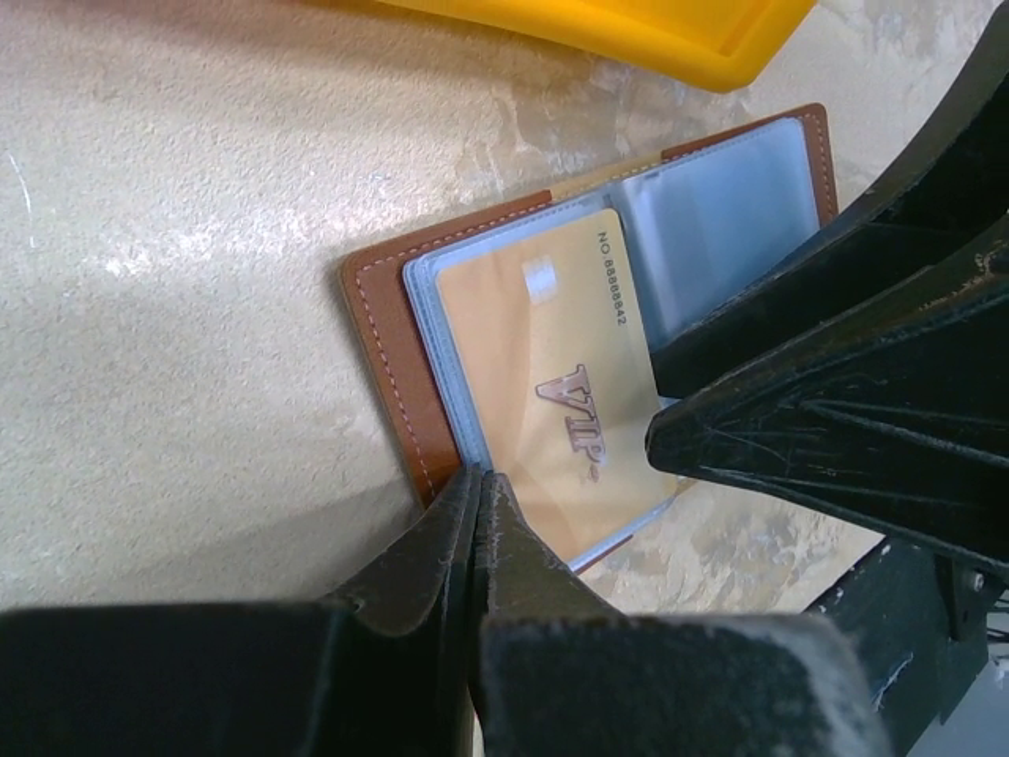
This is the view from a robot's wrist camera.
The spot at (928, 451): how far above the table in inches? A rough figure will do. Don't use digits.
three inches

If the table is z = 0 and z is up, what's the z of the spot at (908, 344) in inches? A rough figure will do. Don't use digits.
three inches

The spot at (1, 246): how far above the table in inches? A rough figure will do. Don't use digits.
zero inches

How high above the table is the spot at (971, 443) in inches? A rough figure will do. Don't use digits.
three inches

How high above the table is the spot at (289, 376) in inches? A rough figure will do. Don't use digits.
zero inches

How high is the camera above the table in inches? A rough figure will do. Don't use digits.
five inches

